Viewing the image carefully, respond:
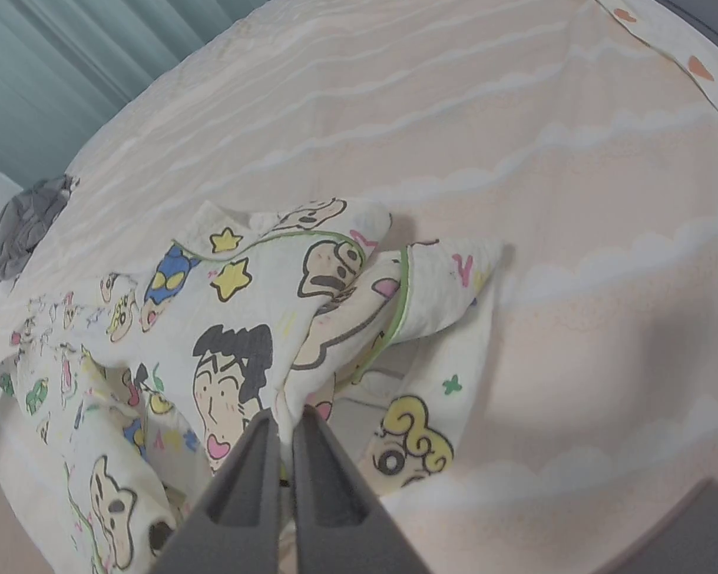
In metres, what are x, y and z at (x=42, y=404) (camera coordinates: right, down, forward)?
(-0.310, 0.137, 0.195)

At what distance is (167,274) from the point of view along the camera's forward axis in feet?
0.52

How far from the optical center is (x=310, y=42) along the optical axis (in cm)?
35.1

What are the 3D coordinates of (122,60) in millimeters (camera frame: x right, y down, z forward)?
(-1150, -1166, 972)

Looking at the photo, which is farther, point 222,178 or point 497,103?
point 222,178

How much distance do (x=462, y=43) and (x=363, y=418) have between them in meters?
0.31

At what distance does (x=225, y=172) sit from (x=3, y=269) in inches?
35.71

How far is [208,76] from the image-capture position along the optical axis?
0.50 m

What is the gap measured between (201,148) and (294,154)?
6.91 inches

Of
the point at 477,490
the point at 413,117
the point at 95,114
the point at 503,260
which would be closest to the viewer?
the point at 477,490

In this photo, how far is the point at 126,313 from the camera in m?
0.16

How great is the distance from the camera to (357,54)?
0.28 metres

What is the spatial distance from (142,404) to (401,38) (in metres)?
0.41

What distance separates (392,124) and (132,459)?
0.25m

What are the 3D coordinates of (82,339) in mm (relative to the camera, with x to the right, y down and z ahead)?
(-223, 52, 184)

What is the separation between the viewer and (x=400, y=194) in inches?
6.94

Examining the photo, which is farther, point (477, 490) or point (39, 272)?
point (39, 272)

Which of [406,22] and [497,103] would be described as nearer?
[497,103]

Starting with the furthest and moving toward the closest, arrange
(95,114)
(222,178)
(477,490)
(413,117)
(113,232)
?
(95,114) > (113,232) > (222,178) > (413,117) > (477,490)

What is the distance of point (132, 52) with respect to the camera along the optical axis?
95.5 centimetres

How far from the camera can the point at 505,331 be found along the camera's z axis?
0.13m

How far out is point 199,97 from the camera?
1.451ft

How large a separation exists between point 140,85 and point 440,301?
74.04 inches
